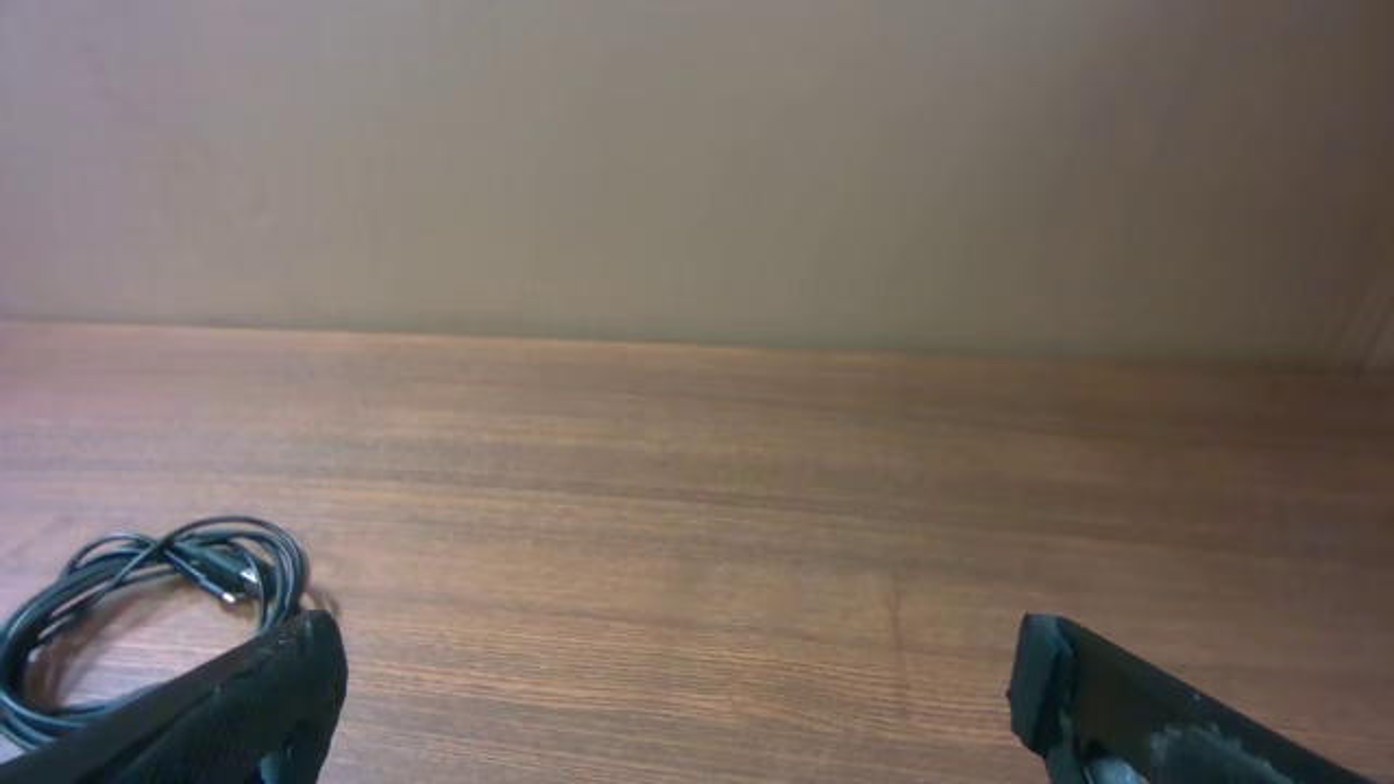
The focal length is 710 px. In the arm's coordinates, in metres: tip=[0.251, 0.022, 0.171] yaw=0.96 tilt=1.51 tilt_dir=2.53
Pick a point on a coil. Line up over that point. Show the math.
Coil: pixel (131, 599)
Where the gripper would land: below the image
Error right in the image: about -0.285 m
Error up in the image: about 0.194 m
Image right, in the arm's axes = (cos(yaw), sin(yaw)) = (cos(0.96), sin(0.96)) = (0.574, 0.819)
Image up, in the arm's axes = (-sin(yaw), cos(yaw)) = (-0.819, 0.574)
Move = error right * image right + error up * image up = -0.285 * (0.574, 0.819) + 0.194 * (-0.819, 0.574) = (-0.322, -0.122) m
Goal = tip + move = (0.251, 0.022) + (-0.322, -0.122) = (-0.071, -0.100) m
Distance to move = sqrt((-0.322)^2 + (-0.122)^2) = 0.344 m
Lined up before moving (within 0.02 m)? 0.344 >= 0.02, so no
